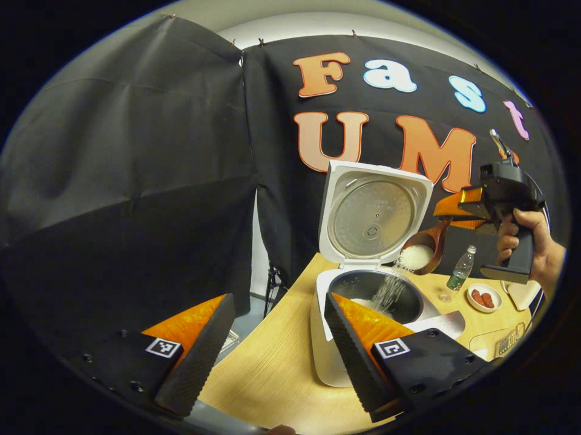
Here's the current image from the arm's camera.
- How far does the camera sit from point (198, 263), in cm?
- 67.2 cm.
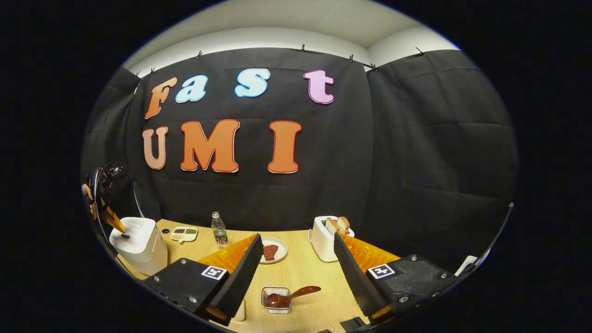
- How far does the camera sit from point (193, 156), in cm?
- 65.7 cm.
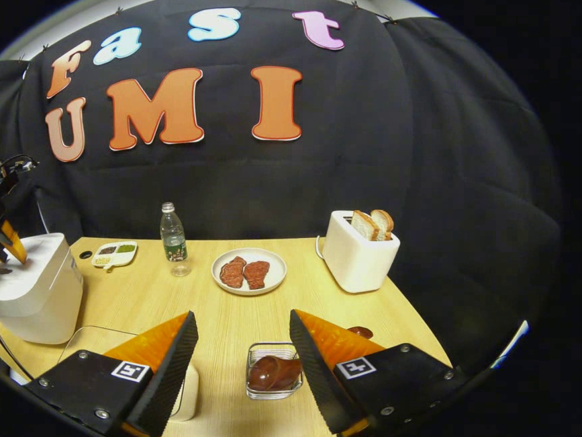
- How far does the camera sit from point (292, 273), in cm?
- 57.3 cm.
